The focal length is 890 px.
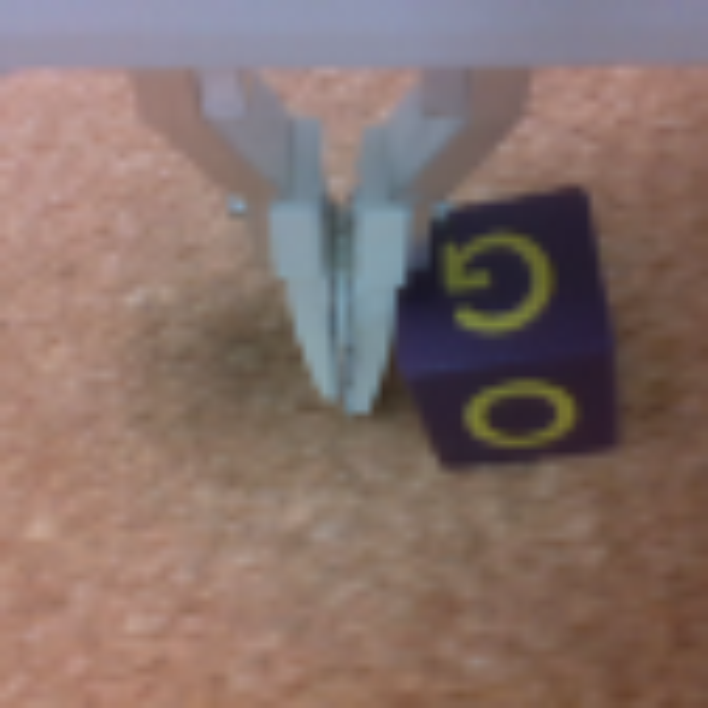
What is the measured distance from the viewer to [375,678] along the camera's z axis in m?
0.155

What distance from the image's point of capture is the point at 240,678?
16.1 centimetres

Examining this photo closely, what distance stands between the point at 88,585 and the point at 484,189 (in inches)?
4.87

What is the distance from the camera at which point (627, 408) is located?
17.1cm

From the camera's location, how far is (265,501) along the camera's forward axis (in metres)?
0.179

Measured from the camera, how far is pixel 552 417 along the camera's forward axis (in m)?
0.219

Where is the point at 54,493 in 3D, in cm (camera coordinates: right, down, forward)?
(-6.6, 3.0, 19.3)

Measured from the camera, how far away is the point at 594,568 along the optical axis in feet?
0.513

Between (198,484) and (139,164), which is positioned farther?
(139,164)

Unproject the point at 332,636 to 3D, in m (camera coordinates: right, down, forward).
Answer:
(-0.005, 0.051, 0.161)

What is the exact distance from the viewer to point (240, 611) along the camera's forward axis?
168 millimetres

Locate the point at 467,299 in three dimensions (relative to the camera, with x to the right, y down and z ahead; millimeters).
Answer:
(24, -13, 205)

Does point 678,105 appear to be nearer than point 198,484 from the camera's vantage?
No

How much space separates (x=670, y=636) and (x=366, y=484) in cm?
6.1

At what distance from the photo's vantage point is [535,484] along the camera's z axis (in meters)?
0.167

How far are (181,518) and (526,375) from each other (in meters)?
0.082

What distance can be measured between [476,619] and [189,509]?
0.063 meters

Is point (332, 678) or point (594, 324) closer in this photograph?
point (332, 678)

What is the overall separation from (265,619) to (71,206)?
132 mm

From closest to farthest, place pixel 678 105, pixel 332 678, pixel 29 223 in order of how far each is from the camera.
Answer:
pixel 332 678
pixel 678 105
pixel 29 223

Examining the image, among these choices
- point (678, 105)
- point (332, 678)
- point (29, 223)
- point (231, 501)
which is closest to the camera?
point (332, 678)

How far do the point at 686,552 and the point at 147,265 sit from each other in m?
0.142

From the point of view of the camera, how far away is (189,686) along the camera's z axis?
6.38 inches
